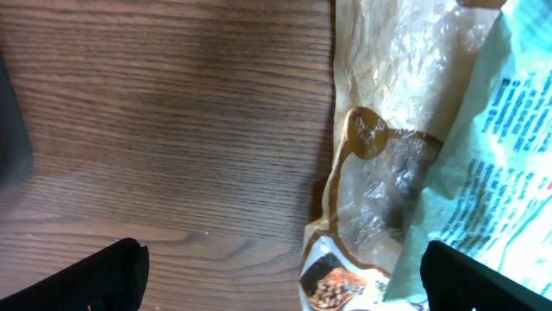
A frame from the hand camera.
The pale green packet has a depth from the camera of 9.4 centimetres.
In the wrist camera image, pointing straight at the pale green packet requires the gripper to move up.
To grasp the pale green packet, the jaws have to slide right.
